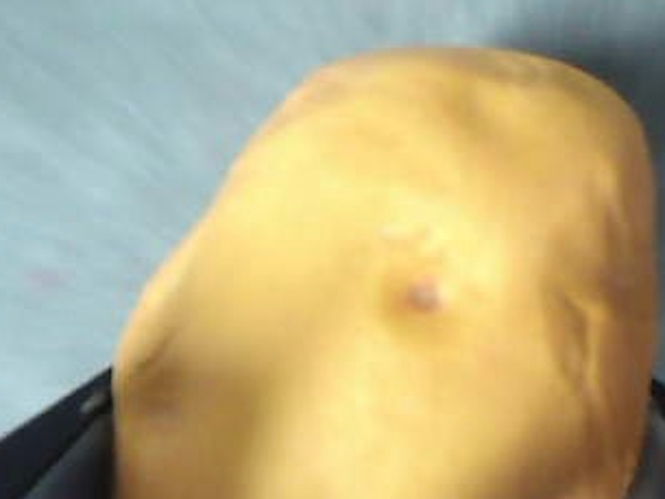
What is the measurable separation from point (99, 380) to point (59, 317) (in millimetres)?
73

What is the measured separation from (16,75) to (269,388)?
12.4 cm

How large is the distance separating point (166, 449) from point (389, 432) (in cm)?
2.4

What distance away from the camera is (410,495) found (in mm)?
88

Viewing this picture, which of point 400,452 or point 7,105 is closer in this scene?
point 400,452

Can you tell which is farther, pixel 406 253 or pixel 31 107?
pixel 31 107

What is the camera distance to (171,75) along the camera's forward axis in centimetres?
18.8

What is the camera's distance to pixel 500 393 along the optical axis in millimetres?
92

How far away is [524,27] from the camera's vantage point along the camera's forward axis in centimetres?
17.3

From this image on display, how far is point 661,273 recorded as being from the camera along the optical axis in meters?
0.168

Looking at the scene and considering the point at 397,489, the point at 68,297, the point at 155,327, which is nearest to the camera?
the point at 397,489

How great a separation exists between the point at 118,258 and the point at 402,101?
3.83 inches

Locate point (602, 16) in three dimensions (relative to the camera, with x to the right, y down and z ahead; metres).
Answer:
(0.048, -0.041, 0.170)

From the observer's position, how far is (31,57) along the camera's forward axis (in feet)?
0.639

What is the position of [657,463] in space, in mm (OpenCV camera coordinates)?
(36, 24, 111)

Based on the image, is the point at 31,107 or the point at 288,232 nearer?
the point at 288,232

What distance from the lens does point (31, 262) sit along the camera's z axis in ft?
0.638

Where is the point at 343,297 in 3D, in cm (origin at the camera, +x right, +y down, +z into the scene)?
(0.1, 0.5, 9.7)

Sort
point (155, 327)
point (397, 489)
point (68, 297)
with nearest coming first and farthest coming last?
point (397, 489) < point (155, 327) < point (68, 297)

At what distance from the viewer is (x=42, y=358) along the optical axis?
19.4 cm

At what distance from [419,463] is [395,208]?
1.01 inches

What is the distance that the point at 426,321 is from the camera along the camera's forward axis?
0.309ft
